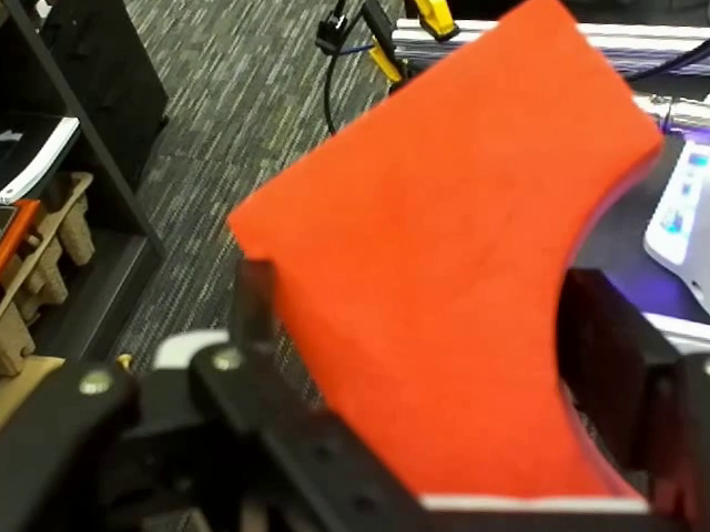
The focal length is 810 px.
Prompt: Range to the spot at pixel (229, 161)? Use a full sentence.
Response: The camera depth at the spot at pixel (229, 161) is 2.16m.

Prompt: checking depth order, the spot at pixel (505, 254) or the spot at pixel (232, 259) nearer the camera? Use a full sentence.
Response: Of the spot at pixel (505, 254) and the spot at pixel (232, 259), the shallower in depth is the spot at pixel (505, 254).

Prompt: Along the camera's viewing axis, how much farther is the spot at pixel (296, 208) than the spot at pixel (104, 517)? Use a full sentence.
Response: In this image, the spot at pixel (296, 208) is behind the spot at pixel (104, 517) by roughly 0.05m.

